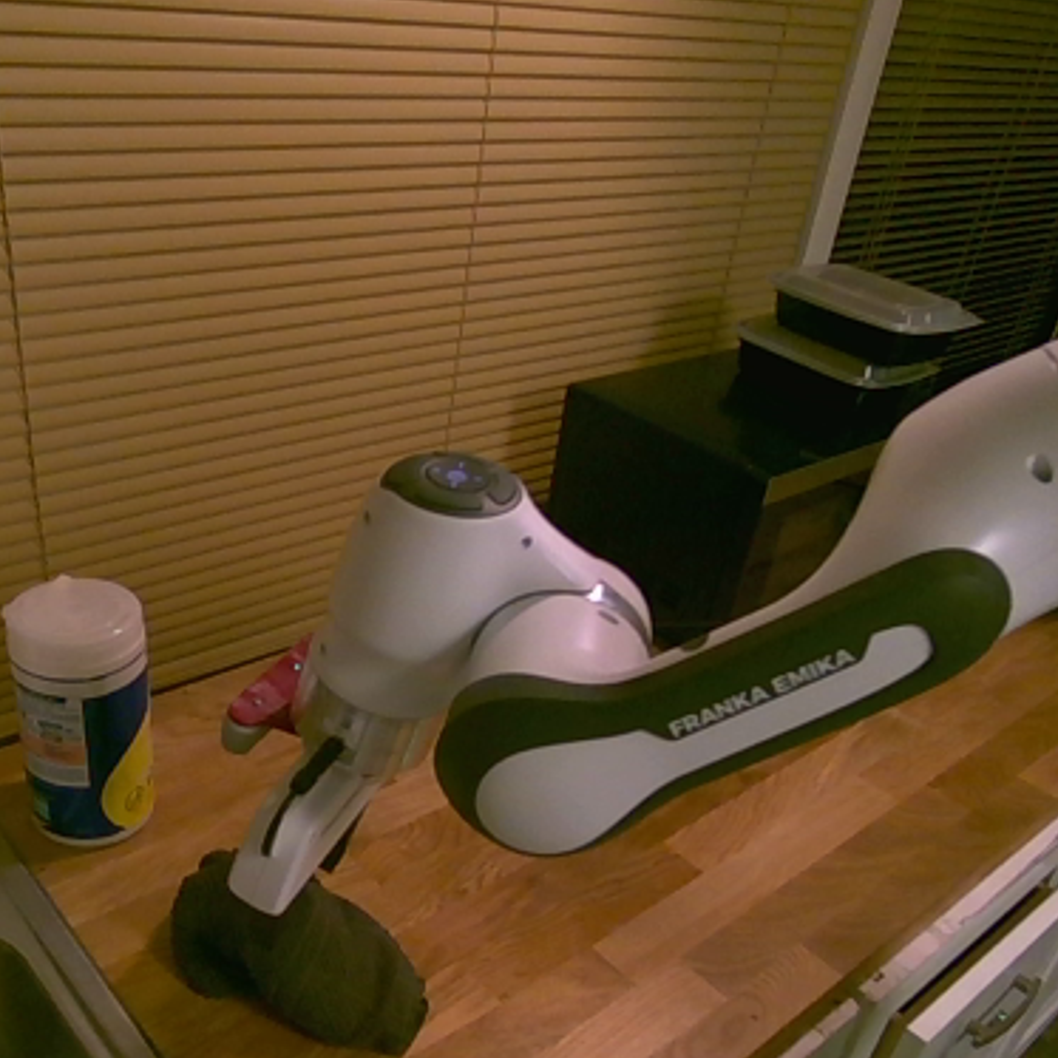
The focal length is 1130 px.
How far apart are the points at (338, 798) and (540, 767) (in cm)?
15.9
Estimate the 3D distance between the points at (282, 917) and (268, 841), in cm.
12.1
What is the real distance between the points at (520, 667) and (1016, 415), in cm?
23.4
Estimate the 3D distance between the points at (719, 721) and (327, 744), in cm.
22.7
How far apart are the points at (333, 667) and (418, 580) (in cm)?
8.4
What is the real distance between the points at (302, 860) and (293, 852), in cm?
1.0
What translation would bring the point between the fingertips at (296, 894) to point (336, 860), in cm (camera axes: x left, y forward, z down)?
-2.6, 2.5, -1.9
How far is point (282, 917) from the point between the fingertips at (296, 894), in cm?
6.9
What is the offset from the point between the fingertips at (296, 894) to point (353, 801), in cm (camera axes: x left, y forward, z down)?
-4.3, -10.5, -7.7
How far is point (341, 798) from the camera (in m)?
0.636
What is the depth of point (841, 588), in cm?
47.3
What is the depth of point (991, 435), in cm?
47.2
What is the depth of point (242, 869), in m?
0.636
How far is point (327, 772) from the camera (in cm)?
63.6
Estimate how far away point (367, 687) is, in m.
0.609
